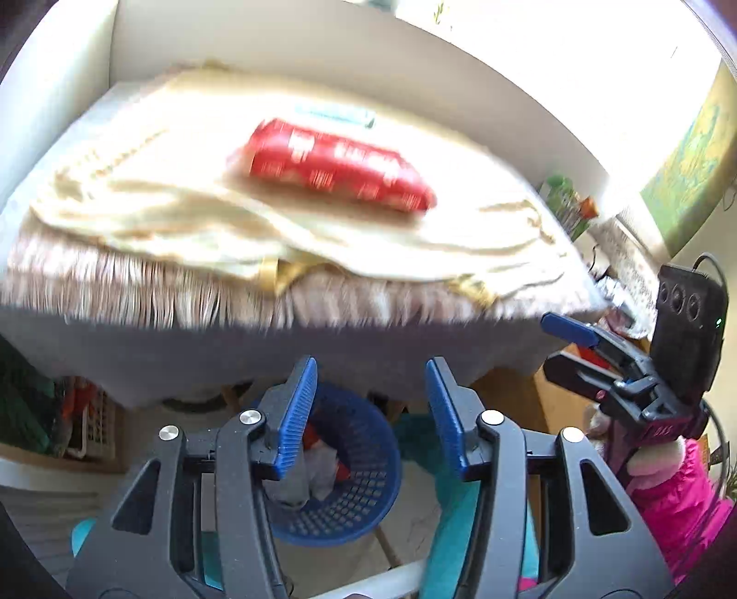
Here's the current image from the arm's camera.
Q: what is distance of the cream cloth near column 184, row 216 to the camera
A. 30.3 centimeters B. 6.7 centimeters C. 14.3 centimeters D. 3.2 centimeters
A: C
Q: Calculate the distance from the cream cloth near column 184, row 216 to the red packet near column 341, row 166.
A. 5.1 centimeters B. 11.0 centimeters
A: B
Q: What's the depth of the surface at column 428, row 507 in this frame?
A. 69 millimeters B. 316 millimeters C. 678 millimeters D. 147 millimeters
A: C
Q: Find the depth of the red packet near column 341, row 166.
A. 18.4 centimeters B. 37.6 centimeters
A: A
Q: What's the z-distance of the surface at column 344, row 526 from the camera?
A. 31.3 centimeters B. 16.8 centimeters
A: A
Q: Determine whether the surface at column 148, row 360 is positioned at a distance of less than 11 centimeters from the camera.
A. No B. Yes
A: A
